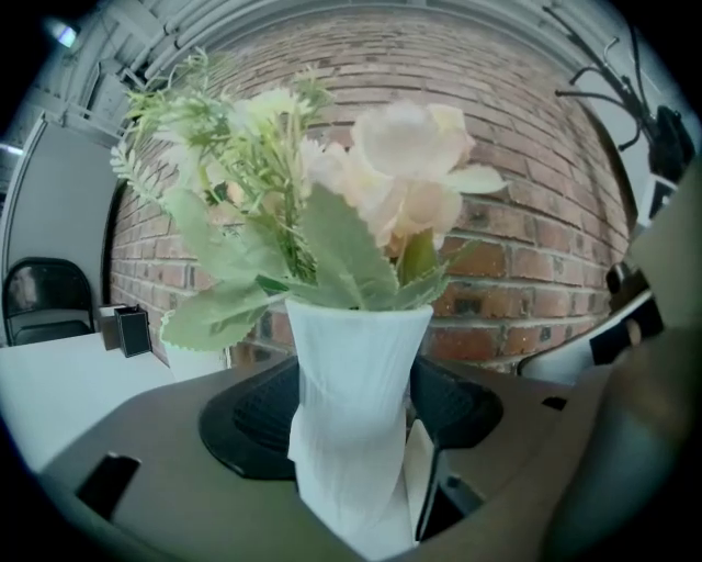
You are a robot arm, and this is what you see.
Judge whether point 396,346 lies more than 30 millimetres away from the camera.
Yes.
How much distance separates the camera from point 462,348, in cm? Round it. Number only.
19
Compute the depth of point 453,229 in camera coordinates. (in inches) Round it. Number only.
8
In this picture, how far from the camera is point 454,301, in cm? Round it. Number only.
19
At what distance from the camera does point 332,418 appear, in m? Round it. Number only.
0.07
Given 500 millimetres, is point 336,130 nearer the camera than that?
Yes.
